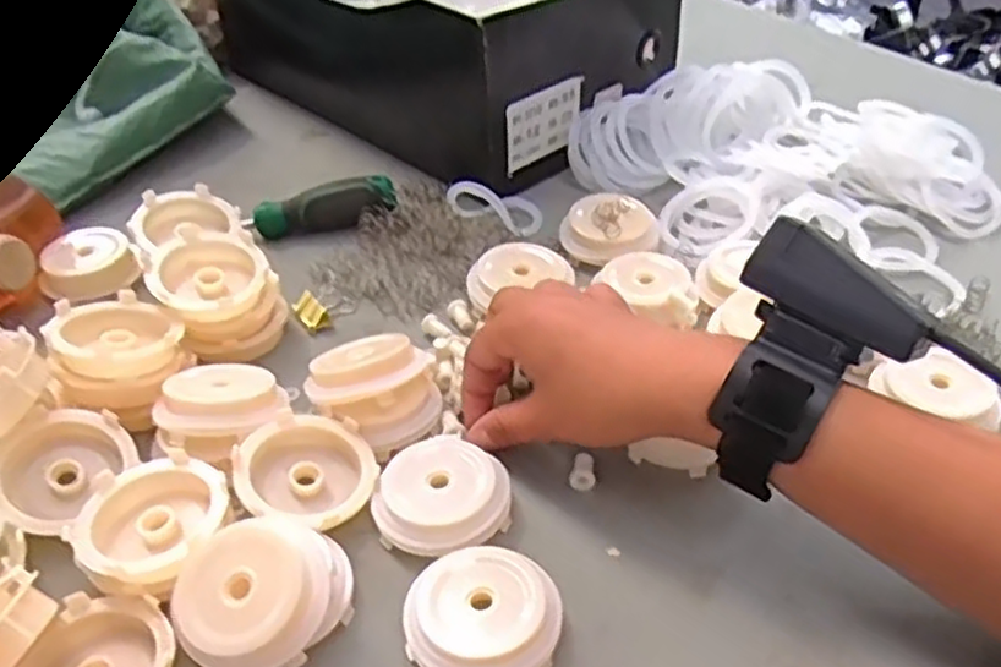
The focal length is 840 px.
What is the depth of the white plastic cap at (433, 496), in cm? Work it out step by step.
Edges: (371, 499), (512, 499)
Real size ≈ 6.1 cm
Size in the image = 512 − 371 = 141 px
Distance from the camera = focal length × real size ÷ size in the image = 840 × 6.1 ÷ 141 = 36.3 cm
